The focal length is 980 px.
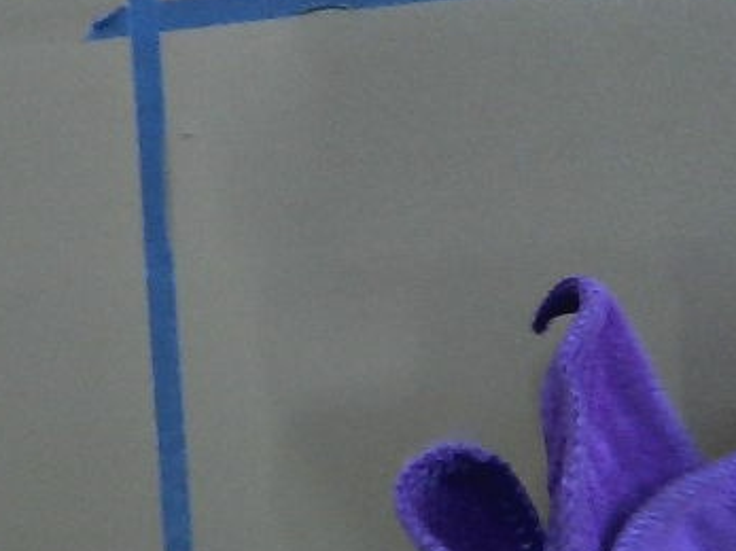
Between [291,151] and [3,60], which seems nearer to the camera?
[291,151]

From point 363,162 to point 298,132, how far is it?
0.02 m

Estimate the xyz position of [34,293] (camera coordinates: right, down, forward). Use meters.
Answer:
(-0.107, 0.006, 0.321)

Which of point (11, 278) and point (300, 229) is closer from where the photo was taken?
point (300, 229)

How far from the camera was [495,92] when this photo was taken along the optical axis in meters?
0.28

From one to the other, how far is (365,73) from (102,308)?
112 millimetres

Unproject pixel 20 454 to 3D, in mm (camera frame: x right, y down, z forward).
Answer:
(-113, 58, 324)

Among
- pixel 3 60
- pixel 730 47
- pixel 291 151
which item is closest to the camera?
pixel 730 47

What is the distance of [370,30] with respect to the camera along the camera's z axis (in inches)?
11.53

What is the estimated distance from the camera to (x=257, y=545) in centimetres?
30.7

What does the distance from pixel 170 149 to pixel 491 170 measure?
10.0 centimetres

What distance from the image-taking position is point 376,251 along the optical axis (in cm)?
29.5

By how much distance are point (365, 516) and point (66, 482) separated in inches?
3.89

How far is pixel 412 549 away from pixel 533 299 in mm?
84

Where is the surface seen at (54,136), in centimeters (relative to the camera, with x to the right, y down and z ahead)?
(-10.0, -4.4, 31.8)

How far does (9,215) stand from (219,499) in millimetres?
114

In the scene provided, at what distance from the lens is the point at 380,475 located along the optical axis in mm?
297

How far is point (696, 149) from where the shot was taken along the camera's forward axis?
0.27 metres

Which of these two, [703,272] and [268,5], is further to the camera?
[268,5]

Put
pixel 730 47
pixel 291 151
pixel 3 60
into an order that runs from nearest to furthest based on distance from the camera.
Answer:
pixel 730 47, pixel 291 151, pixel 3 60

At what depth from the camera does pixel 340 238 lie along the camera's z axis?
29.7 centimetres

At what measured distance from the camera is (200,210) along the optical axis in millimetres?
307

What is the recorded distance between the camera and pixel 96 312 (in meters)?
0.32
